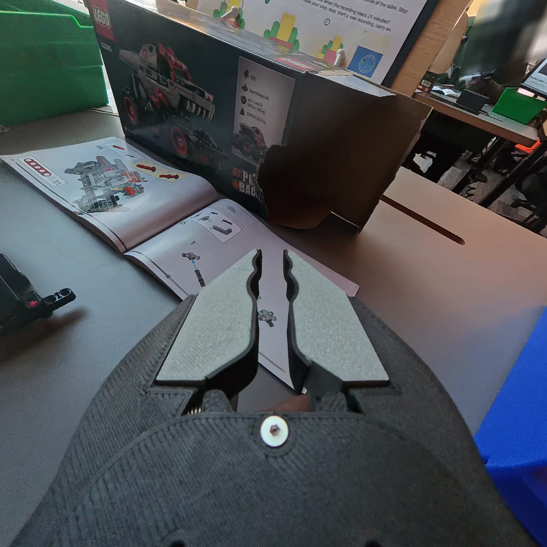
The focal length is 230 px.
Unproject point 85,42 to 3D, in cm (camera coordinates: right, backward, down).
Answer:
(-25.8, -31.5, -31.7)

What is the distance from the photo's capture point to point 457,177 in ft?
7.846

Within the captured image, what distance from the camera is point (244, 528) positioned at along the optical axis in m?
0.038

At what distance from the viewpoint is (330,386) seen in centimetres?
6.5

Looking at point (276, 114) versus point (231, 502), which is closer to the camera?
point (231, 502)

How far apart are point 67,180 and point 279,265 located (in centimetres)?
24.3

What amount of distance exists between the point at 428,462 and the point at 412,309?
0.727 ft

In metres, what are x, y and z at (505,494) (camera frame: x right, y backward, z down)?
(0.127, -0.125, 0.121)

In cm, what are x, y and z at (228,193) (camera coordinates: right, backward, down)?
(-5.6, -28.6, -9.9)

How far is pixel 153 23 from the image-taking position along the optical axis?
208 mm

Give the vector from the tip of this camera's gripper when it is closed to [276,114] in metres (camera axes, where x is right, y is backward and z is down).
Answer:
(0.003, -0.043, -0.122)

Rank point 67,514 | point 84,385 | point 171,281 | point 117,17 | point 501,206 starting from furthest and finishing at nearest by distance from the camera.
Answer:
point 501,206 > point 117,17 > point 171,281 > point 84,385 > point 67,514

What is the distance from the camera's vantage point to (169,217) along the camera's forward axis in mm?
235

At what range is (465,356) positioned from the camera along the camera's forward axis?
213 millimetres

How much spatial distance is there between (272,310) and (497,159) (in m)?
3.956

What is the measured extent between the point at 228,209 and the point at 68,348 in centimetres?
18.2

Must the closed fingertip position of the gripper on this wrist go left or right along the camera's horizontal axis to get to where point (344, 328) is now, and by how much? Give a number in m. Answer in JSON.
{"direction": "right", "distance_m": 0.025}

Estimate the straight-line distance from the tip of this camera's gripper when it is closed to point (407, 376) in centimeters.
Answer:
10.5

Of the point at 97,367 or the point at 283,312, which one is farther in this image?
the point at 283,312

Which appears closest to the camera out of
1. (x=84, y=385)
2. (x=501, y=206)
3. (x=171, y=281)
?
(x=84, y=385)

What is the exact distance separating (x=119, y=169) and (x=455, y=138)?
1589 mm

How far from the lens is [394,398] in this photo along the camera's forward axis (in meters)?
0.060

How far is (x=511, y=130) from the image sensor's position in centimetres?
103.5

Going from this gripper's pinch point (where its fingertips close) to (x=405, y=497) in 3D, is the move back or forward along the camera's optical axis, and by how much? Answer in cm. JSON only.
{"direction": "back", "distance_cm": 11.2}

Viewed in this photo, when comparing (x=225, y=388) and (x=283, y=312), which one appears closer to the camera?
(x=225, y=388)

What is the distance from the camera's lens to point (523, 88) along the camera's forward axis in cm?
155.0

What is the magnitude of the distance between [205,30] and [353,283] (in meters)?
0.265
